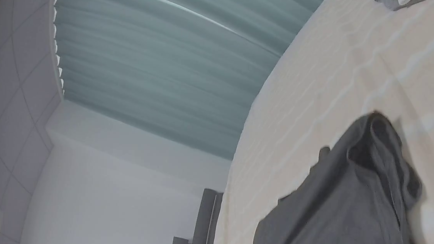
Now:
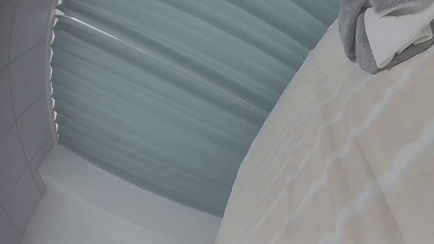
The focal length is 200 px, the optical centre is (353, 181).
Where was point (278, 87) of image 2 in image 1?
[293, 27]
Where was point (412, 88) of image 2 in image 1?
[424, 19]
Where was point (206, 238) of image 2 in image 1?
[215, 178]
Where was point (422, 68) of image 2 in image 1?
[432, 7]
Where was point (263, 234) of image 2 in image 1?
[289, 141]
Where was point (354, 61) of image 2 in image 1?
[378, 0]
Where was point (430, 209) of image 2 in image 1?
[429, 83]
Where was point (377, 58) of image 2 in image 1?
out of view
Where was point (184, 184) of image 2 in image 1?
[193, 126]
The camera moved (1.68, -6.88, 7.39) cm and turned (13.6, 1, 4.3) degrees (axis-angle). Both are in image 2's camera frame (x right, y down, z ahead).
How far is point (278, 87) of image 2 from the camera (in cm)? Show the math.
Same point in image 1: (293, 27)
Lens distortion: too large to triangulate
Depth by eye ≈ 134.1 cm
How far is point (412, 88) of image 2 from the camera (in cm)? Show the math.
Same point in image 1: (424, 19)
Lens distortion: too large to triangulate
Depth by eye ≈ 16.1 cm
